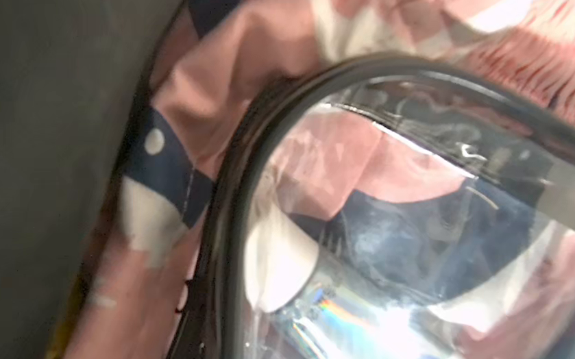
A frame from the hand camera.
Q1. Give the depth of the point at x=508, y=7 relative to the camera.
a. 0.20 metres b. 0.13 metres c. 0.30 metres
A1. b

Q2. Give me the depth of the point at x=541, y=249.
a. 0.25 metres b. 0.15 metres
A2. b

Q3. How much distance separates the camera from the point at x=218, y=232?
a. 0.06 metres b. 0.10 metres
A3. b

